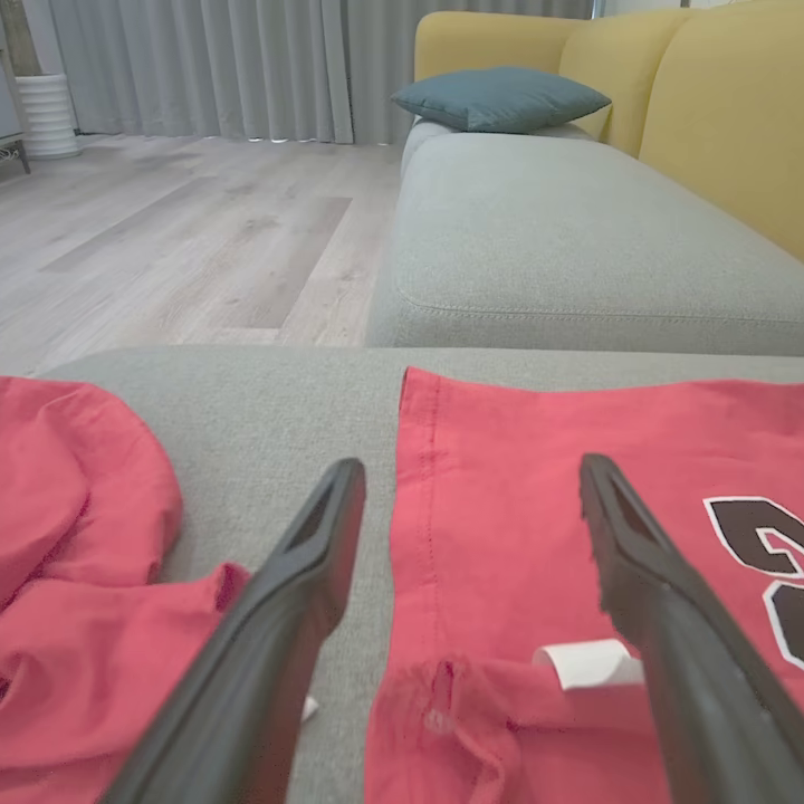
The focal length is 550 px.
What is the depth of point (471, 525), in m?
0.22
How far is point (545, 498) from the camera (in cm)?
23.5
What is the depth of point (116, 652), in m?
0.17
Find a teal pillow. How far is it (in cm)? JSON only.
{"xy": [506, 98], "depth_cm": 146.8}
